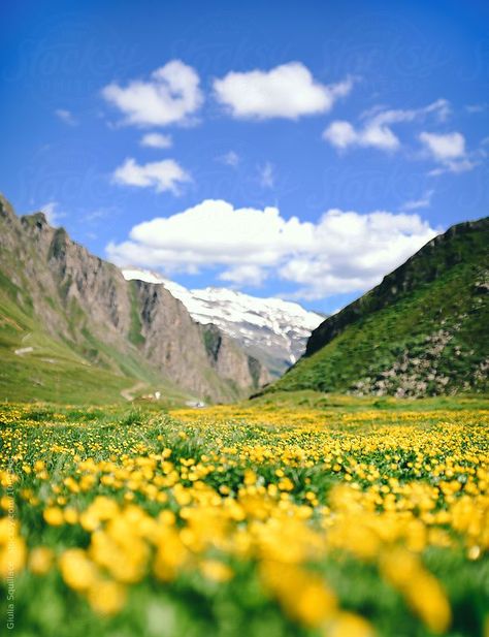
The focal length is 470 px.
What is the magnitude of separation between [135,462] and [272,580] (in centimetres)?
596

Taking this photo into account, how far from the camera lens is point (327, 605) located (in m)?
2.00

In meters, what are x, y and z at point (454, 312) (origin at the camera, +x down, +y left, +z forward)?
(-0.88, -29.83, 67.19)

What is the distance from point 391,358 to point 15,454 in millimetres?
60310

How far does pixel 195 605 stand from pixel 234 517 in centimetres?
221

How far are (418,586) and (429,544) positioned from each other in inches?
90.2

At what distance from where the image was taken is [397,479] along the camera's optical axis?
8680 mm

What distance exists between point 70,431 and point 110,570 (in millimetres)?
17581

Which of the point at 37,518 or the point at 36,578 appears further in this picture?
the point at 37,518

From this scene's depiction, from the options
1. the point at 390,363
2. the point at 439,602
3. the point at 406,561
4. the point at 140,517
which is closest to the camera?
the point at 439,602

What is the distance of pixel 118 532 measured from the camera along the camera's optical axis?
2.78m

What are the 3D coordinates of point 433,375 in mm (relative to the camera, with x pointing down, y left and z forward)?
(7141, -23824, 59500)

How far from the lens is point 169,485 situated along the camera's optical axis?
624 centimetres

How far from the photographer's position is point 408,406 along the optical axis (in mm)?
43969

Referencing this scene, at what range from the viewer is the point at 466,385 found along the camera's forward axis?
55.1m

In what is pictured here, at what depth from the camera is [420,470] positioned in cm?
949

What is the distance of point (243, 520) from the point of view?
17.0 feet

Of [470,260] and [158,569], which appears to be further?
[470,260]

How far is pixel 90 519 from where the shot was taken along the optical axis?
3.61 metres

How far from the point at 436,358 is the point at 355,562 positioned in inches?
2495

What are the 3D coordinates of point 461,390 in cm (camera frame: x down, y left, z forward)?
(836, -2515, 5475)

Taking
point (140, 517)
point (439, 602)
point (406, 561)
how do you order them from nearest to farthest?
point (439, 602), point (406, 561), point (140, 517)
